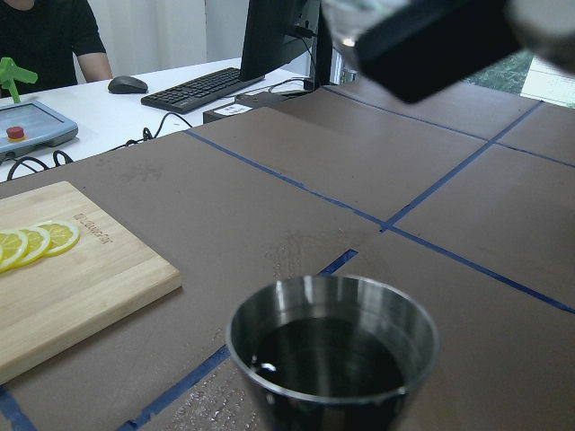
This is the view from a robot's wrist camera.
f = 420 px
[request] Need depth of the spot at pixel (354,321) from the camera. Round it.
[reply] Roughly 12 centimeters
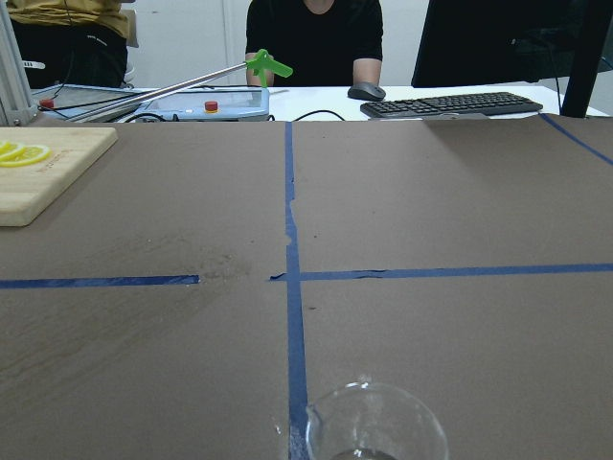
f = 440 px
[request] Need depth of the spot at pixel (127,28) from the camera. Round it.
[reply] Roughly 165 centimeters
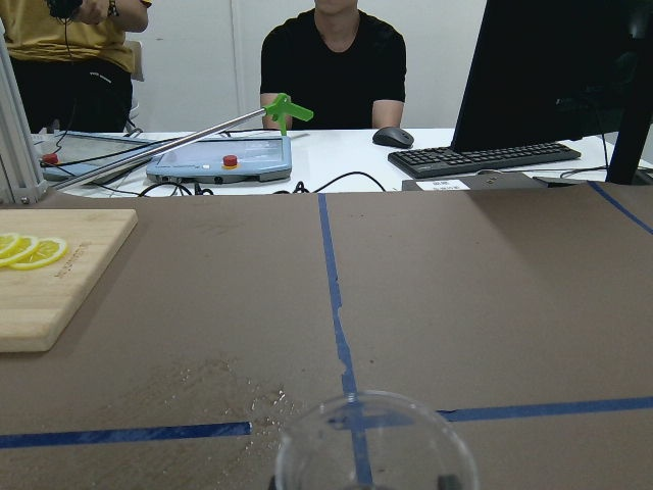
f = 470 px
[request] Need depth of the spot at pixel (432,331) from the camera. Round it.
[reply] Roughly 41 centimeters
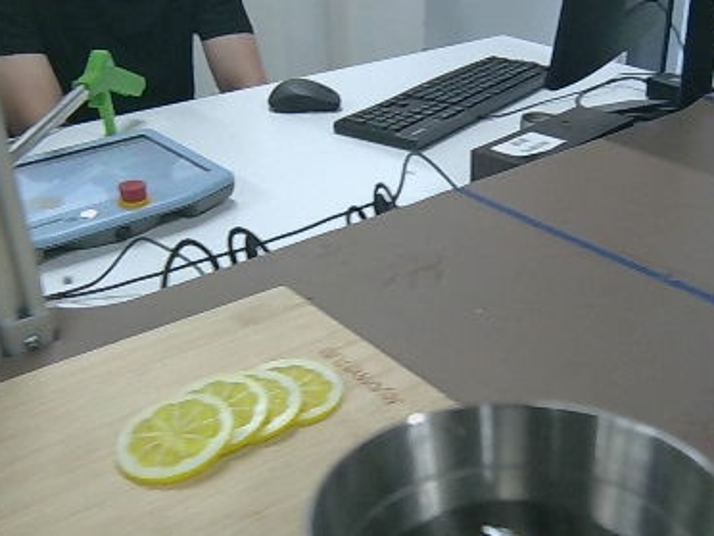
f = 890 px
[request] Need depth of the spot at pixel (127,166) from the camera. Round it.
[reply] Roughly 106 centimeters
